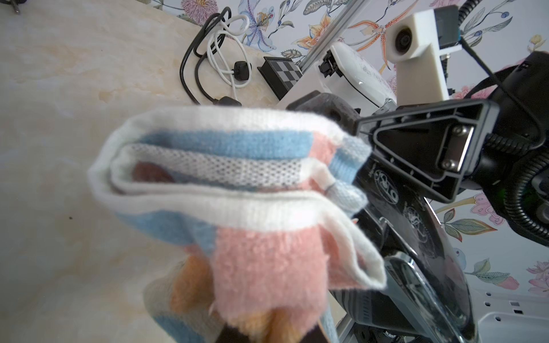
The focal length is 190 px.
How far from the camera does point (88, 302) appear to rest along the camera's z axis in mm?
186

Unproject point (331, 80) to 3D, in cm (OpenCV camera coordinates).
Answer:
(9.1, -12.4, 29.3)

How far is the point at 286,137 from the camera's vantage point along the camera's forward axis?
5.4cm

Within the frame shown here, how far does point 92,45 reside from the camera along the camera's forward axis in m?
0.302

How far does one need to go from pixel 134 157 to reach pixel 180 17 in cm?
60.5

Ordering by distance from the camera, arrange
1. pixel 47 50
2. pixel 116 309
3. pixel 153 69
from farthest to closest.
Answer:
pixel 153 69
pixel 47 50
pixel 116 309

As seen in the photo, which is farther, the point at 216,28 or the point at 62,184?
the point at 216,28

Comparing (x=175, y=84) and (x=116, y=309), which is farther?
(x=175, y=84)

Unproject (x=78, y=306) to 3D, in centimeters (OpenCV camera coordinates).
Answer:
(-18.3, 12.4, 18.2)

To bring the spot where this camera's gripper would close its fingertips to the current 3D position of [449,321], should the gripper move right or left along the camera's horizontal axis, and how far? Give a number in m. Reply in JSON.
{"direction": "right", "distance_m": 0.103}

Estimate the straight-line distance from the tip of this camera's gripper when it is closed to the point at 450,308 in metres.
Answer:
0.112

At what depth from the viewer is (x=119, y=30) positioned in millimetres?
345

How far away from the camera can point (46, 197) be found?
20.0 cm

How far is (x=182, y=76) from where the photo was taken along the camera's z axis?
37.2 cm

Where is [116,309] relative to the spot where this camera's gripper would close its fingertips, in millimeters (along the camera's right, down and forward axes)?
(-158, 85, 100)

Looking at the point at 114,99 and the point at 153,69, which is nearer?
the point at 114,99

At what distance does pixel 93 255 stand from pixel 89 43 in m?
0.302

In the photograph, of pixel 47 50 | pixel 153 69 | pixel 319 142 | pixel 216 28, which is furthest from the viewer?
pixel 216 28

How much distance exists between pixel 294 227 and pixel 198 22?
64.9 cm

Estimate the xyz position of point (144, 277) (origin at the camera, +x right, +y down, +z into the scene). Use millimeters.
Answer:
(-144, 118, 218)

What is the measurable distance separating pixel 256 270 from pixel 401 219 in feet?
0.363

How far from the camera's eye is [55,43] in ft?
0.887

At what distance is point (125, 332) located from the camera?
192mm

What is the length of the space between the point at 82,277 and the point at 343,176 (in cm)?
26.6

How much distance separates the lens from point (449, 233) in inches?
22.15

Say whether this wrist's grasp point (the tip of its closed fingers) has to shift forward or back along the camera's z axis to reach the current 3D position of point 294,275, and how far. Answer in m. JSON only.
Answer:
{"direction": "back", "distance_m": 0.045}

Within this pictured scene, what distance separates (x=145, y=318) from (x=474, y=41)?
2.785ft
